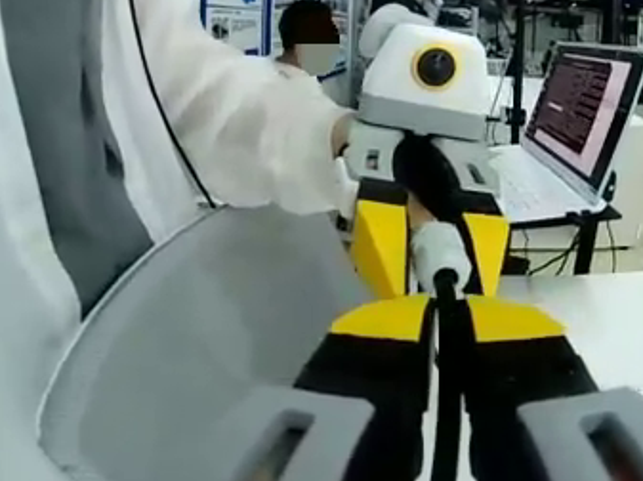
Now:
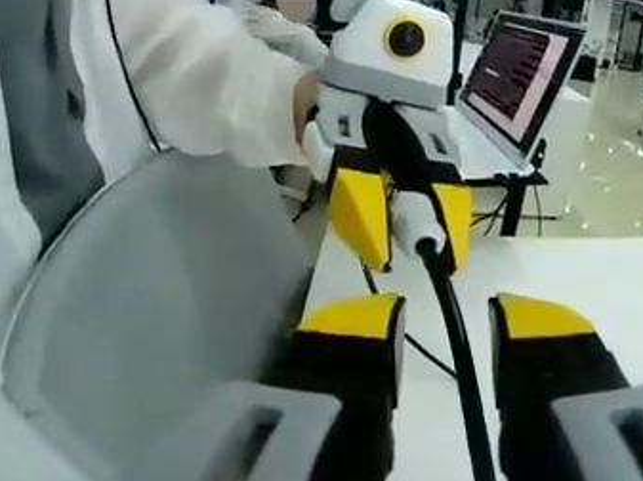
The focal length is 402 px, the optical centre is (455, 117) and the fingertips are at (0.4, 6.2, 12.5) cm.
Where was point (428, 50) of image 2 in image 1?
[460, 77]
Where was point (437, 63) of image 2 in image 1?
[471, 91]
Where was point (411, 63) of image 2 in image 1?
[443, 93]
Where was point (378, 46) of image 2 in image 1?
[407, 77]
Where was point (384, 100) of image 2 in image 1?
[420, 133]
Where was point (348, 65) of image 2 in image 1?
[378, 100]
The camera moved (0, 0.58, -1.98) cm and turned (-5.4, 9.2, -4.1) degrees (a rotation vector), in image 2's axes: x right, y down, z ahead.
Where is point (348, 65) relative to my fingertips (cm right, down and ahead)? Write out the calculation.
Same point in image 1: (378, 100)
Lens distortion: too large to triangulate
Estimated depth ≈ 22.8 cm
Right of the camera ≈ -6.3 cm
Down from the camera ≈ -3.0 cm
From the fingertips = (right, down, depth) − fingertips = (-6.3, -3.0, 22.8) − (0.4, 6.2, 12.5) = (-6.7, -9.2, 10.3) cm
Between the fingers? no
